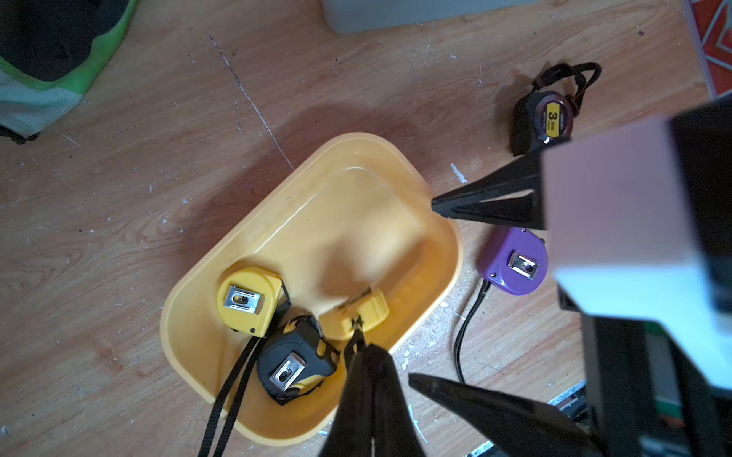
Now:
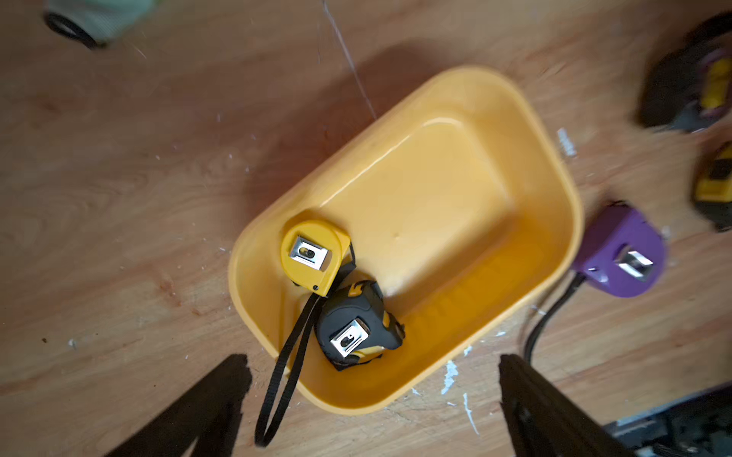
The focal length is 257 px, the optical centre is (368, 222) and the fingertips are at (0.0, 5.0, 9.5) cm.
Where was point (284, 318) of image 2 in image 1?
[223, 365]
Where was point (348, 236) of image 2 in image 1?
[279, 278]
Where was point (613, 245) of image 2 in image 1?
[505, 253]
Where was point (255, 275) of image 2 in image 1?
[190, 329]
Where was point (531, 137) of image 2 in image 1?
[413, 179]
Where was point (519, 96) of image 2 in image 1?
[395, 149]
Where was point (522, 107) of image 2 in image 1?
[399, 157]
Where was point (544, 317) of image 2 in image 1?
[465, 323]
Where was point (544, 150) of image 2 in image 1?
[423, 188]
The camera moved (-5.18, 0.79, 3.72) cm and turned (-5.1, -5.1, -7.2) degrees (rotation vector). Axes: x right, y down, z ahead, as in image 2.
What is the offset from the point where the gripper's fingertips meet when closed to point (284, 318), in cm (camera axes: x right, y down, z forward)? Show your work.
In image 1: (223, 365)
Lens distortion: small
With the camera's turn undone = (223, 365) rotated by (5.1, 5.1, 7.2) degrees = (243, 315)
Disparity in x = 243 - 284 = -41 px
Pixels from centre = 243 - 368 = -125 px
Depth = (focal length * move right - pixels from centre * move ahead) / disparity = (257 * (-5.18) - (-125) * 3.72) / (-41) = (-1331.26 - (-465)) / (-41) = -866.26 / (-41) = 21.1 cm
Right of the camera: about -6.9 cm
Down from the camera: about 7.4 cm
From the fingertips = (right, down, depth) - fingertips = (-6.9, 7.4, 21.1) - (0.0, 5.0, 9.5) = (-6.9, 2.4, 11.6) cm
Would the fingertips close on that exact spot? no
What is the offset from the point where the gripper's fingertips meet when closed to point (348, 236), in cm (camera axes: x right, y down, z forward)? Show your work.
In image 1: (279, 278)
Lens distortion: small
With the camera's turn undone = (279, 278) rotated by (5.1, 5.1, 7.2) degrees = (300, 244)
Disparity in x = 300 - 348 = -48 px
Pixels from centre = 300 - 368 = -68 px
Depth = (focal length * move right - pixels from centre * move ahead) / disparity = (257 * (-5.18) - (-68) * 3.72) / (-48) = (-1331.26 - (-252.96)) / (-48) = -1078.3 / (-48) = 22.5 cm
Right of the camera = (x - centre x) * depth / focal length = (348 - 368) * 22.5 / 257 = -1.8 cm
Down from the camera = (y - centre y) * depth / focal length = (236 - 222) * 22.5 / 257 = 1.2 cm
From the fingertips = (right, down, depth) - fingertips = (-1.8, 1.2, 22.5) - (0.0, 5.0, 9.5) = (-1.8, -3.8, 13.0) cm
Would the fingertips close on that exact spot? no
